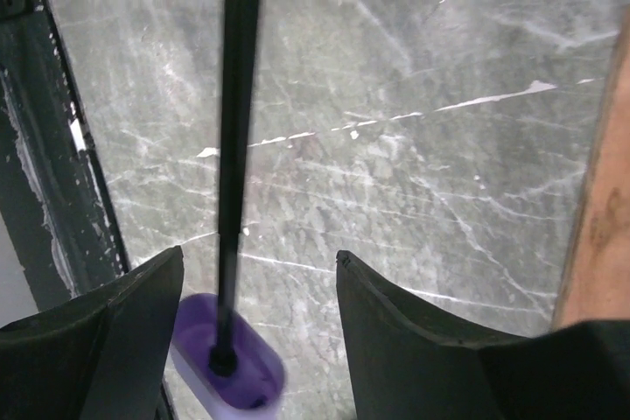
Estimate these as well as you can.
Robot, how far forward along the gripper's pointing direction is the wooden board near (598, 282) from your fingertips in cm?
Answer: 9.6 cm
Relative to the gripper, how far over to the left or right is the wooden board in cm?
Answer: 31.7 cm to the right
